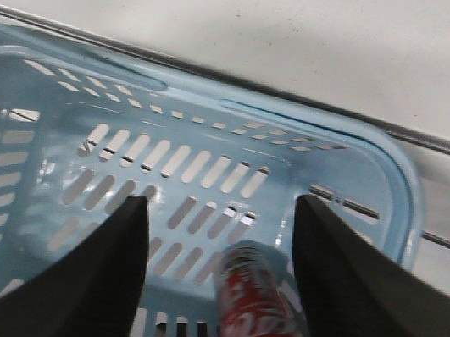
> If you listed the objects in the order a Hebrew reader scans a line, which comes last, the basket handle at (x=50, y=48) or the slim red Coca-Cola can at (x=256, y=312)?
The basket handle
> If the slim red Coca-Cola can at (x=256, y=312) slid into the basket handle at (x=50, y=48), which way would the basket handle at (x=50, y=48) get knocked from the camera's view, right or left?
Left
> Scanning this photo from top to bottom, which of the slim red Coca-Cola can at (x=256, y=312) or the basket handle at (x=50, y=48) do you reach last?
The slim red Coca-Cola can
